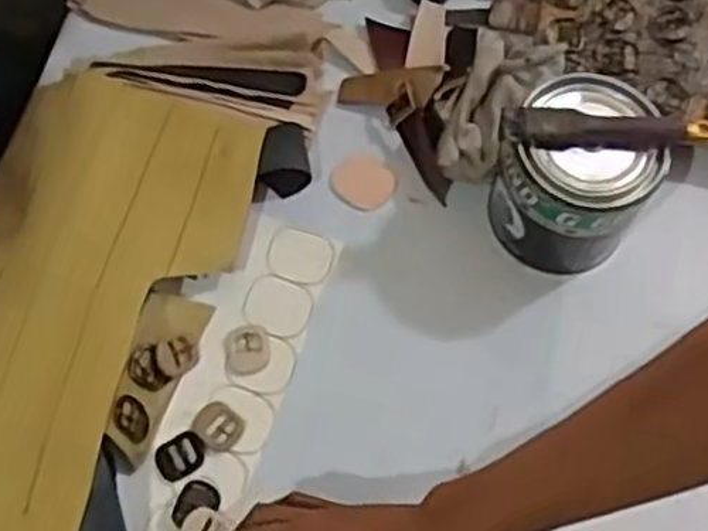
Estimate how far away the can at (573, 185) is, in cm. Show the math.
Opposite edges: (576, 73), (576, 274)
Real size ≈ 15.0 cm
Size in the image = 274 - 73 = 201 px
Focal length ≈ 900 px
Distance from the camera = focal length · real size / size in the image = 900 · 15.0 / 201 = 67.2 cm
